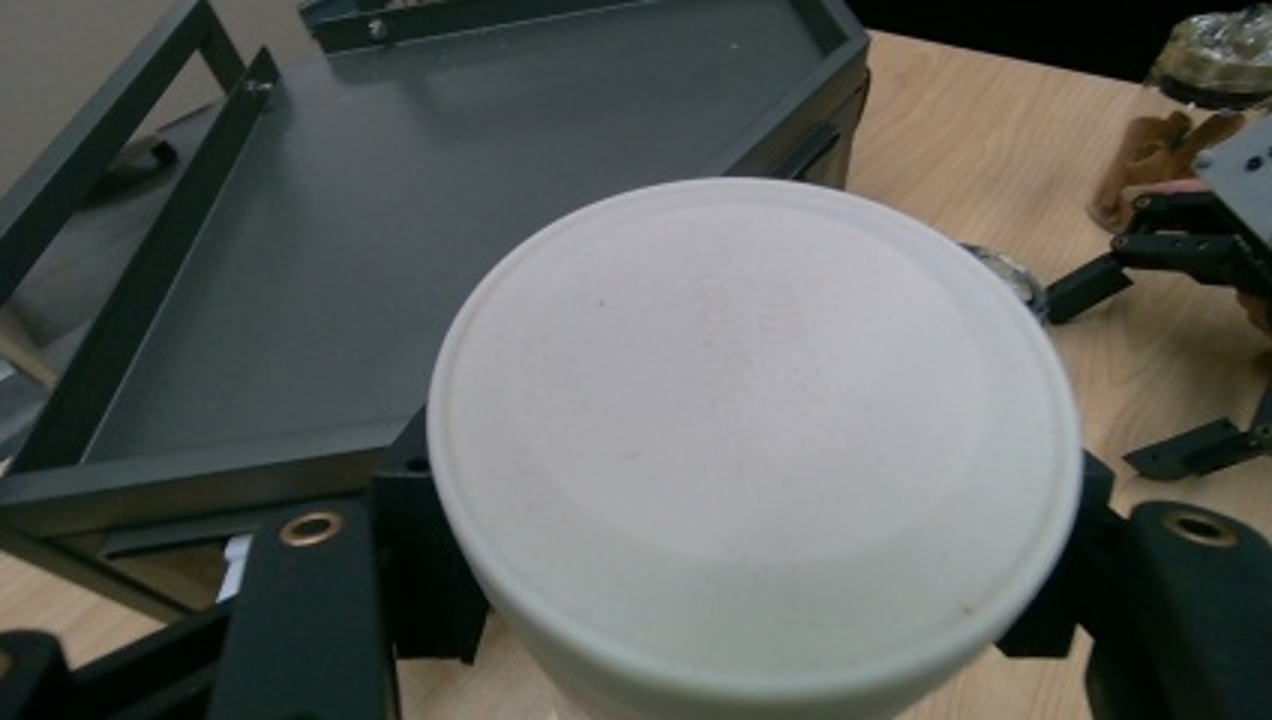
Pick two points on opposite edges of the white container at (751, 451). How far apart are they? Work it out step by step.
True span ~ 6.9 cm
Opposite edges: (430, 450), (1081, 450)
Apparent span = 1081 - 430 = 651 px
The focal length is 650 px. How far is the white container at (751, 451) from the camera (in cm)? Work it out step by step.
Depth = focal length * true span / apparent span = 650 * 6.9 / 651 = 6.9 cm
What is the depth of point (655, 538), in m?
0.063
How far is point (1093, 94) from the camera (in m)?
0.463
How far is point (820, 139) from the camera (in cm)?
26.7
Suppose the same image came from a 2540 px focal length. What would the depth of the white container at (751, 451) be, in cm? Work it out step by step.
Depth = focal length * true span / apparent span = 2540 * 6.9 / 651 = 26.9 cm
